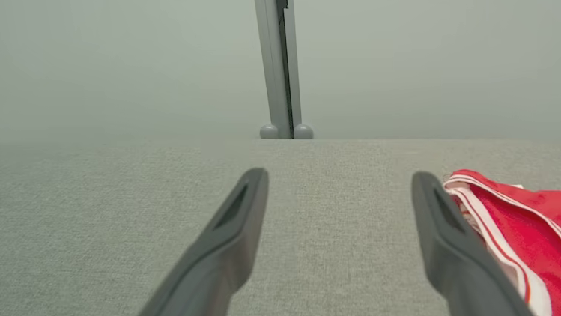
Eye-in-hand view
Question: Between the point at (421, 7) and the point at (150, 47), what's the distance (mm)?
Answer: About 496 mm

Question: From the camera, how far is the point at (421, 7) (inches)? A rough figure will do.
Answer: About 23 in

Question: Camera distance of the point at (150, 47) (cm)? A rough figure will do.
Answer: About 73 cm

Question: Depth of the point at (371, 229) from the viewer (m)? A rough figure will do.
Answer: About 0.29 m

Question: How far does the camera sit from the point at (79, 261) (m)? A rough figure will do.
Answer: About 0.30 m

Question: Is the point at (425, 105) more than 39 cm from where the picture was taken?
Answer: Yes

